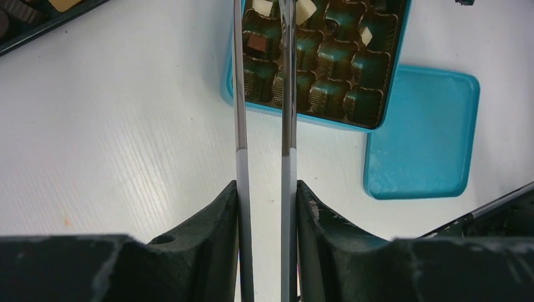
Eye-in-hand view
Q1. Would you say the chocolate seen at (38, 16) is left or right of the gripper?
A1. Left

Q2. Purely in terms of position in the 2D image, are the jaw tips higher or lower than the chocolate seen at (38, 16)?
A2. Lower

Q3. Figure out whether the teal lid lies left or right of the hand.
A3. Right

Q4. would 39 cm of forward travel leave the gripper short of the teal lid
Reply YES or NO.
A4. NO

